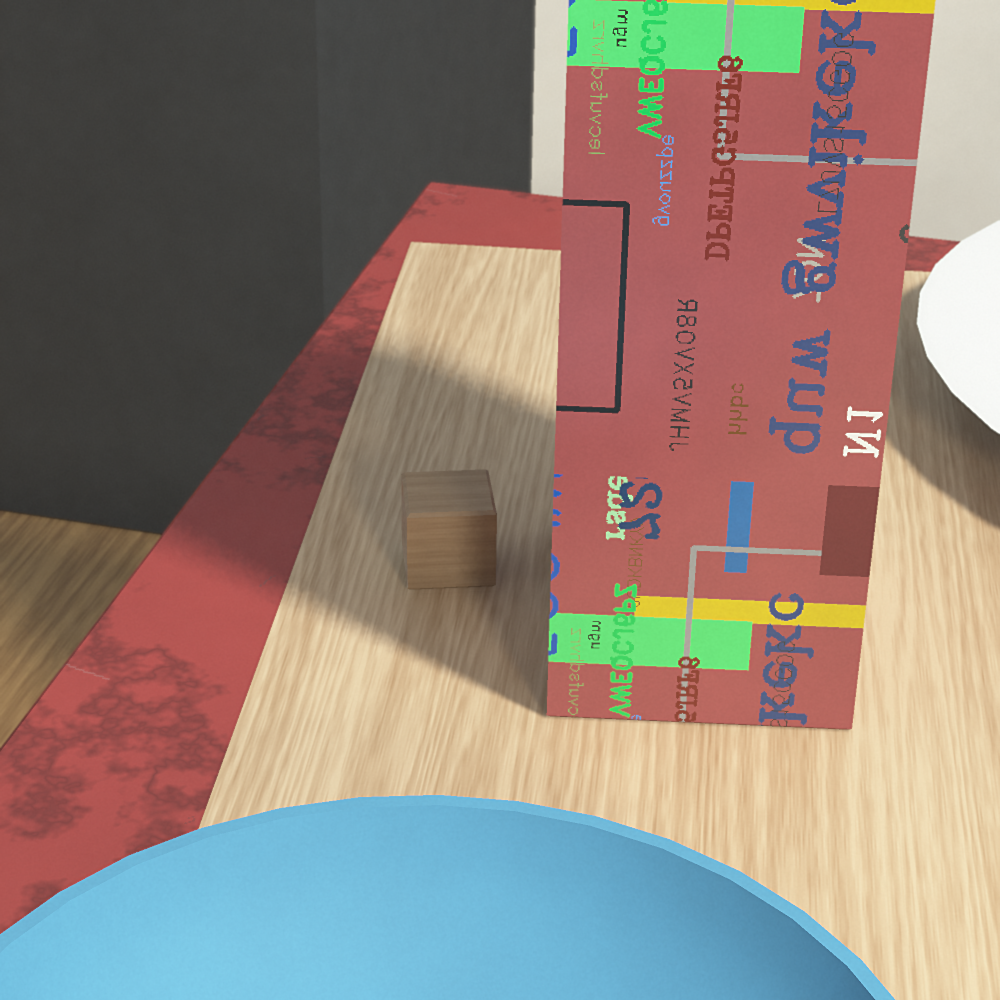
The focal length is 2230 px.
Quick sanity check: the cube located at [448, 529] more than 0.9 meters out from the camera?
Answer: No.
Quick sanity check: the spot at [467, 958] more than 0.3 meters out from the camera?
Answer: Yes.
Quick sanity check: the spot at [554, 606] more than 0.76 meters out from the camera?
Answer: No.
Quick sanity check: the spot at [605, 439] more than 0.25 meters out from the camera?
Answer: Yes.
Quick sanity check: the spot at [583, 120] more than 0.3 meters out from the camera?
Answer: Yes.
